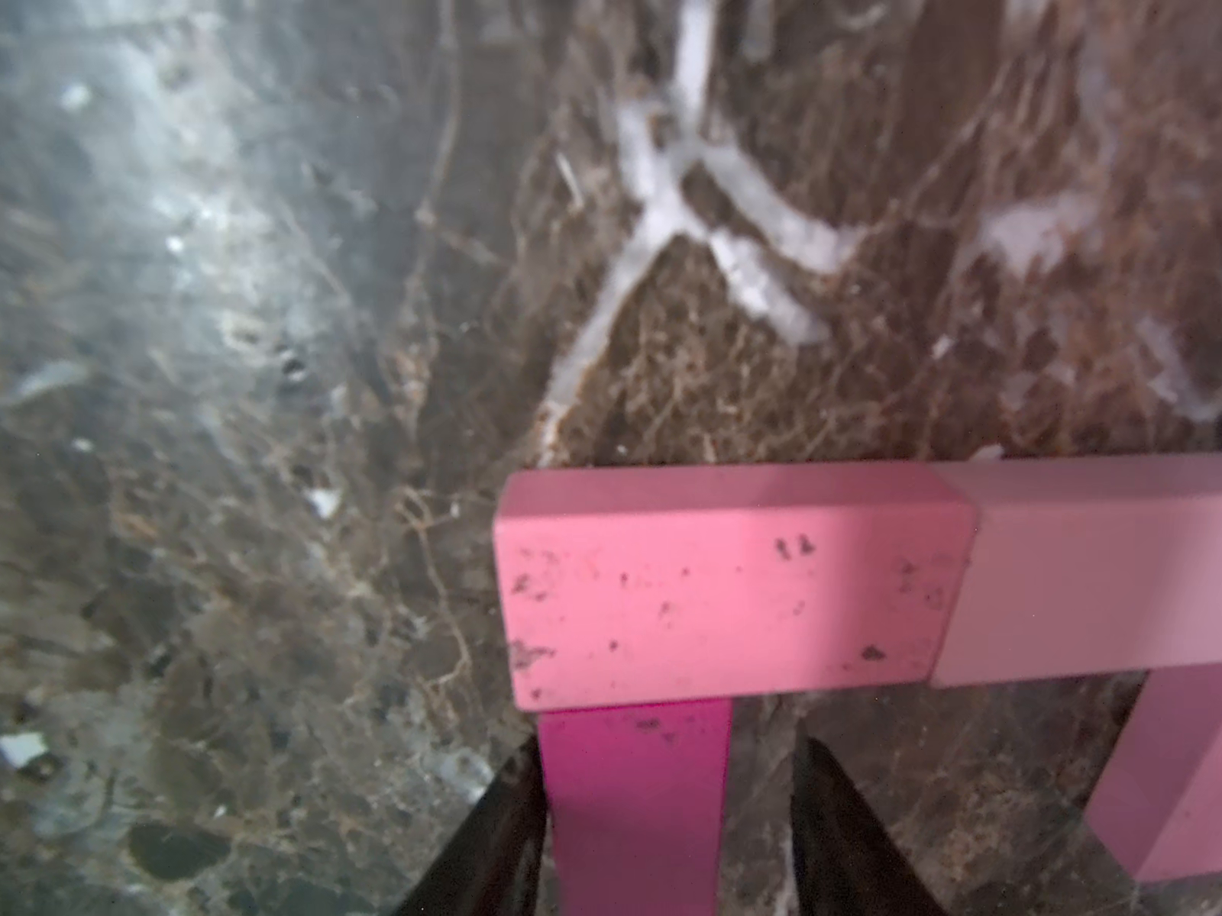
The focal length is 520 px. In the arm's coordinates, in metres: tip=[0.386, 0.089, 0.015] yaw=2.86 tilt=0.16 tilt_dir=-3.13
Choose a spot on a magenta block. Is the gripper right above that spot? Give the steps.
Magenta block: pixel (635, 801)
Spot straight below the gripper: (667, 764)
Gap right in the image: about -0.007 m
Gap up in the image: about 0.007 m (measured parallel to the ground, though from here the point appears below the landing spot)
Image right, in the arm's axes = (cos(yaw), sin(yaw)) = (cos(2.86), sin(2.86)) = (-0.961, 0.278)
Image up, in the arm's axes = (-sin(yaw), cos(yaw)) = (-0.278, -0.961)
Move = gap right * image right + gap up * image up = -0.007 * (-0.961, 0.278) + 0.007 * (-0.278, -0.961) = (0.005, -0.009) m
New position = tip + move = (0.386, 0.089) + (0.005, -0.009) = (0.391, 0.080) m
Distance to move = sqrt(0.005^2 + (-0.009)^2) = 0.010 m
Lined up (within 0.02 m)? 0.010 < 0.02, so yes
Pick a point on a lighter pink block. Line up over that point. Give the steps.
Lighter pink block: pixel (1142, 572)
Spot straight below the gripper: (667, 764)
Gap right in the image: about 0.067 m
Gap up in the image: about 0.043 m
Image right, in the arm's axes = (cos(yaw), sin(yaw)) = (cos(2.86), sin(2.86)) = (-0.961, 0.278)
Image up, in the arm's axes = (-sin(yaw), cos(yaw)) = (-0.278, -0.961)
Move = gap right * image right + gap up * image up = 0.067 * (-0.961, 0.278) + 0.043 * (-0.278, -0.961) = (-0.076, -0.023) m
New position = tip + move = (0.386, 0.089) + (-0.076, -0.023) = (0.310, 0.066) m
Distance to move = sqrt((-0.076)^2 + (-0.023)^2) = 0.079 m
Lined up already (within 0.02 m)? 0.079 >= 0.02, so no
